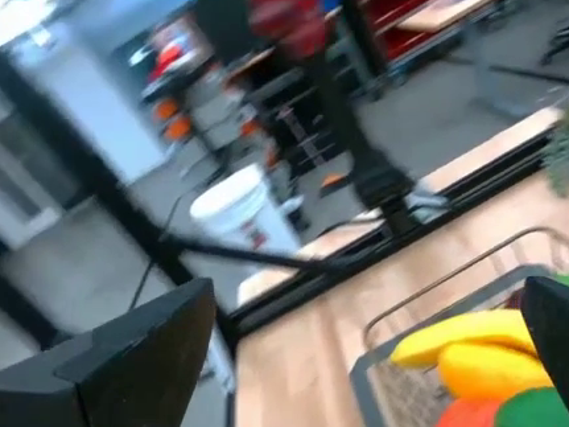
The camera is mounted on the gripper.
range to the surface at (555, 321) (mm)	87
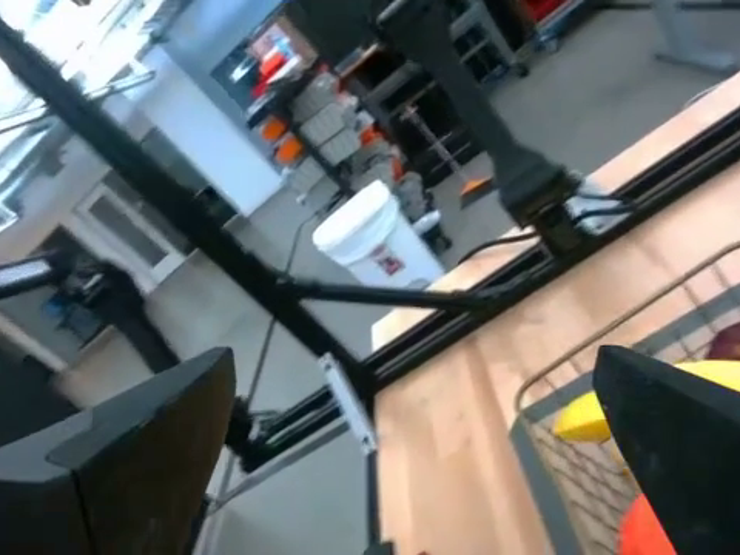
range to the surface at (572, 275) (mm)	665
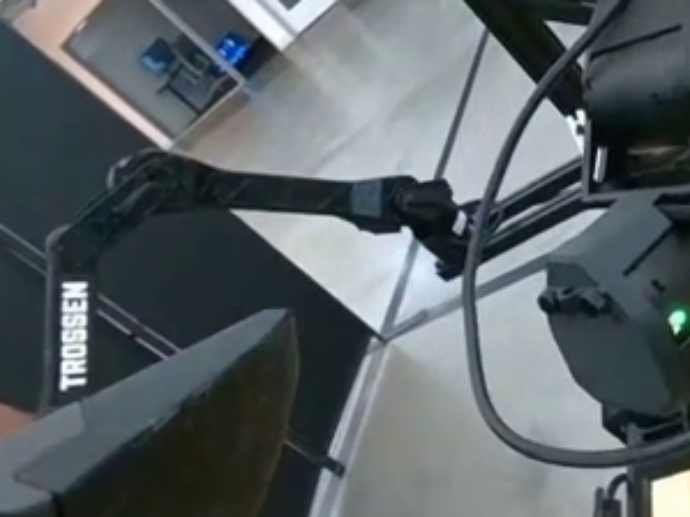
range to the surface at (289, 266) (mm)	2676
